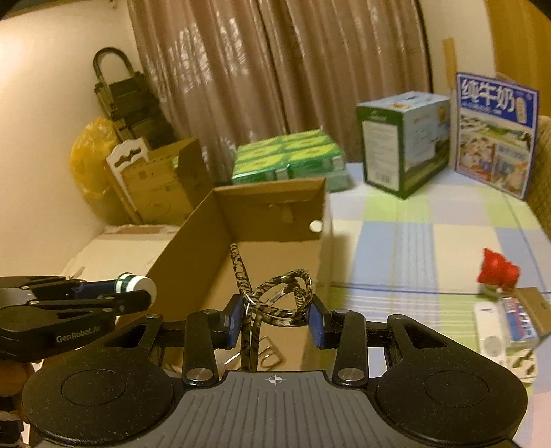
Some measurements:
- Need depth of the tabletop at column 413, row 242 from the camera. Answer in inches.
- I'd say 16.6 inches.
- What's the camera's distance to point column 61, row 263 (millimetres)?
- About 1167 millimetres.
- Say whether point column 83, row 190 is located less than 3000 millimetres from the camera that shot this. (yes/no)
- yes
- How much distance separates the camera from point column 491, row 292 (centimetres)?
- 27.9 centimetres, roughly.
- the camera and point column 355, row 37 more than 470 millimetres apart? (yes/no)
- yes
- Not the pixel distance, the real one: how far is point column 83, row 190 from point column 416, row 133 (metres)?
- I get 1.652 metres.
